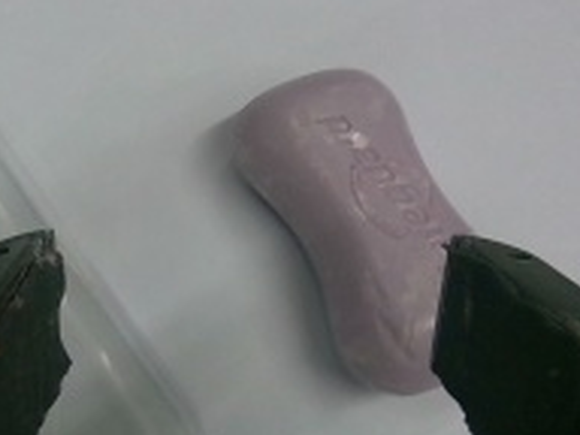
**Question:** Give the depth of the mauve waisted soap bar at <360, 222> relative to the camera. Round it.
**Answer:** 17 cm or so.

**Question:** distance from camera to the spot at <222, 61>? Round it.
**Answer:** It's roughly 22 cm from the lens.

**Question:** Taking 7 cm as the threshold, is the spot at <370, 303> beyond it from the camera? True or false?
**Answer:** True.

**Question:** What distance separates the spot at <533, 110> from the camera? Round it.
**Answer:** Its depth is about 24 cm.

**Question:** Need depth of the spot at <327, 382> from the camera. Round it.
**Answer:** It's roughly 18 cm from the lens.

